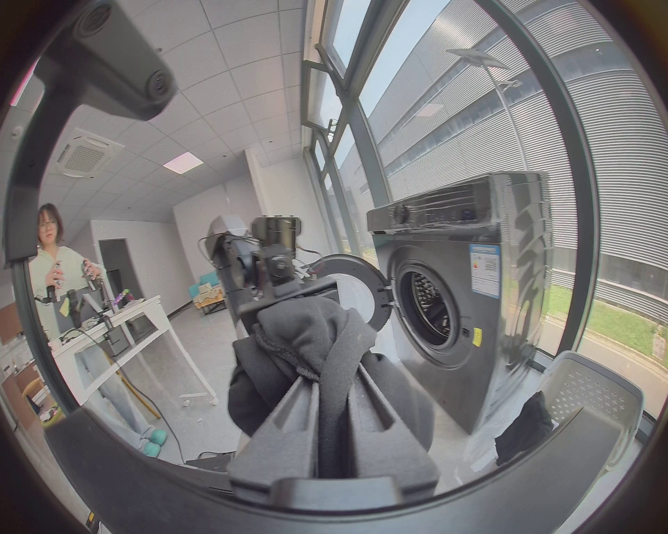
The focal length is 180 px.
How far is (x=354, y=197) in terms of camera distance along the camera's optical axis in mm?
2747

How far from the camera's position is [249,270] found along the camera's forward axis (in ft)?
0.91

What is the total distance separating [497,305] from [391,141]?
59.37 inches

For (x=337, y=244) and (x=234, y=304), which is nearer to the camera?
(x=234, y=304)

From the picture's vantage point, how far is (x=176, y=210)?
4.09 m

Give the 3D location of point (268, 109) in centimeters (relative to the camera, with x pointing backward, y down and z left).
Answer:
(-220.9, -250.9, 104.3)

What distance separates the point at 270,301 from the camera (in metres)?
0.17

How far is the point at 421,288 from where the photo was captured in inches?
29.64

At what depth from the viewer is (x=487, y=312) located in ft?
1.05

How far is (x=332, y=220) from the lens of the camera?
437.9cm

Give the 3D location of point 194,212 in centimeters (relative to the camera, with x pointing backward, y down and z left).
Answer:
(-420.4, -152.9, 392.1)

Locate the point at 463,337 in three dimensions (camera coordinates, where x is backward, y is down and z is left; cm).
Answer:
(-42.2, 19.7, -36.2)

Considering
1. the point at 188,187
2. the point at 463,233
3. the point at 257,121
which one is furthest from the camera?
the point at 188,187

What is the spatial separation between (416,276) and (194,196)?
584.4 cm

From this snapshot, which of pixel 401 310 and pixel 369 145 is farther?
pixel 369 145

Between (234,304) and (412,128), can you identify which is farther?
(412,128)

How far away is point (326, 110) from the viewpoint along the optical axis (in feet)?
7.32

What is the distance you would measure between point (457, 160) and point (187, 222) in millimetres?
6002

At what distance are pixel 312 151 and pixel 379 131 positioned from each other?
3.17 meters

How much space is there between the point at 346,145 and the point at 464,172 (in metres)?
2.10

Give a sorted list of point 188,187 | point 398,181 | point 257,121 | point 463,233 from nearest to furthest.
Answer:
1. point 463,233
2. point 398,181
3. point 257,121
4. point 188,187

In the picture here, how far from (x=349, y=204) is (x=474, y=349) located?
118.41 inches

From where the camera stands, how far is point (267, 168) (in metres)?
4.18
